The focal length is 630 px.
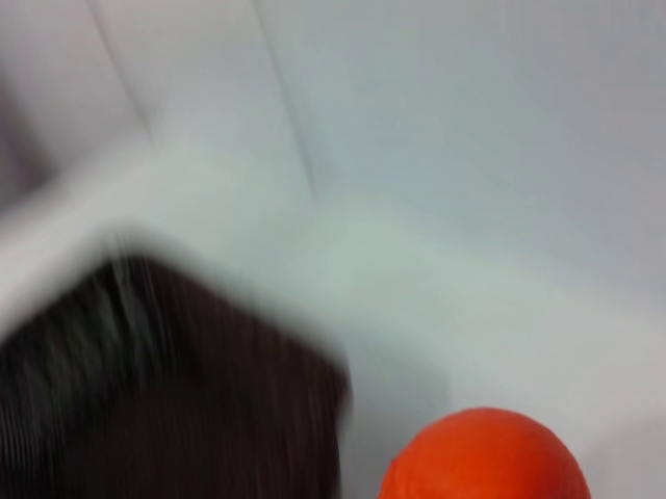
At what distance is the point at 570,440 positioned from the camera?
42.6 cm

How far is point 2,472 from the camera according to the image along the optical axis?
0.480 metres

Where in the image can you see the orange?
(484, 457)

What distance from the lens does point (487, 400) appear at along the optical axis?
0.467 metres

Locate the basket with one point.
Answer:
(156, 395)
